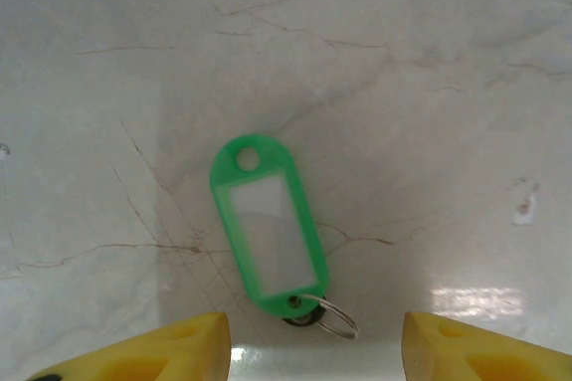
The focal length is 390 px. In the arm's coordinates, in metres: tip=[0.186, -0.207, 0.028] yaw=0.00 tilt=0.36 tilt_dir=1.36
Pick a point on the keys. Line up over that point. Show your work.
Keys: pixel (269, 236)
Going straight down, the gripper lands at: (312, 314)
Gap right in the image ≈ -0.011 m
Gap up in the image ≈ 0.021 m
Image right, in the arm's axes = (cos(yaw), sin(yaw)) = (cos(0.00), sin(0.00)) = (1.000, 0.000)
Image up, in the arm's axes = (-sin(yaw), cos(yaw)) = (0.000, 1.000)
Move = gap right · image right + gap up · image up = -0.011 · (1.000, 0.000) + 0.021 · (0.000, 1.000) = (-0.011, 0.021) m
Goal = tip + move = (0.186, -0.207) + (-0.011, 0.021) = (0.175, -0.186) m
Length of the move = √((-0.011)² + 0.021²) = 0.024 m
Already lined up (within 0.02 m)? 0.024 ≥ 0.02, so no
